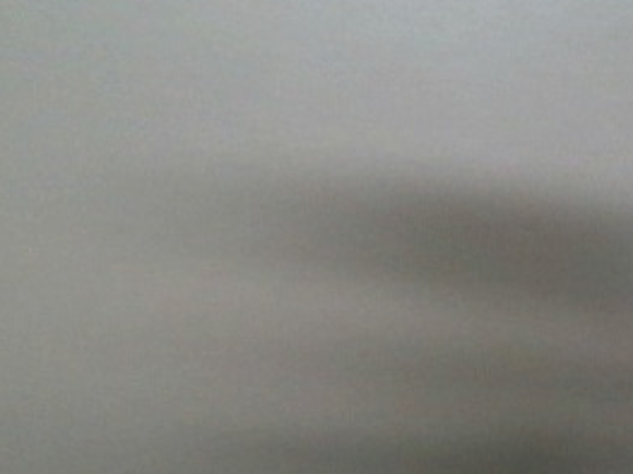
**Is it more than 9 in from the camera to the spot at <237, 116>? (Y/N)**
Y

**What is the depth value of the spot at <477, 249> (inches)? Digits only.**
13.0

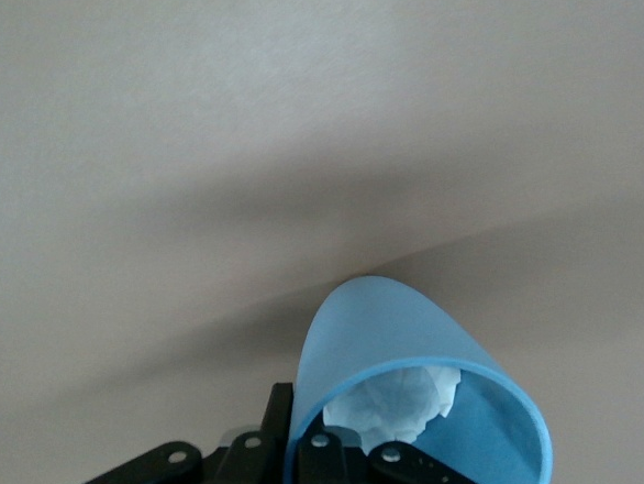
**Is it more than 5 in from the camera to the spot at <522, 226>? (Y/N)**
Y

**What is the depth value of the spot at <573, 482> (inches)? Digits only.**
10.4

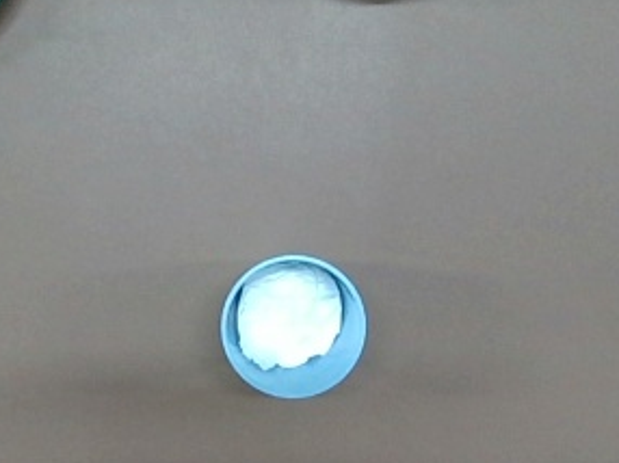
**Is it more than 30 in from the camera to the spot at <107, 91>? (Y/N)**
N

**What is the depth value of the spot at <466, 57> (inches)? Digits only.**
21.6

